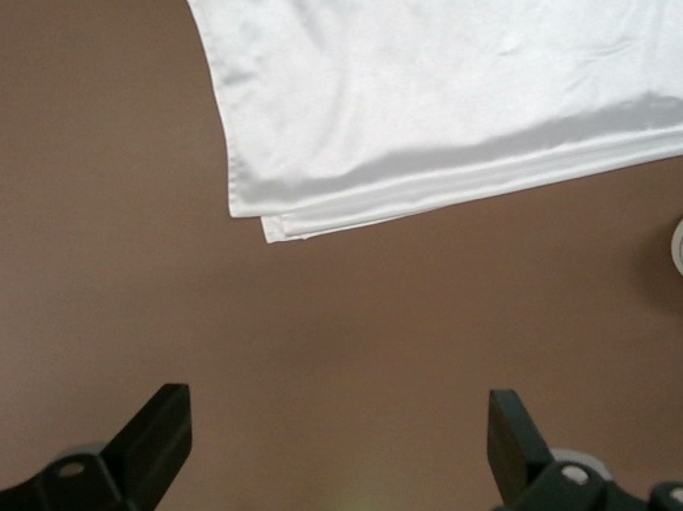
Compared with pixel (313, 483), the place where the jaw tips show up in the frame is higher.
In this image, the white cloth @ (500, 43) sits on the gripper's right.
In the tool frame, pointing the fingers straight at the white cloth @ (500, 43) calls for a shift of 0.133 metres to the right and 0.204 metres up.
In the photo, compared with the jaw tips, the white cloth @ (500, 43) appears higher.
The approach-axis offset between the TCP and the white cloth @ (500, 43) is 0.346 metres.
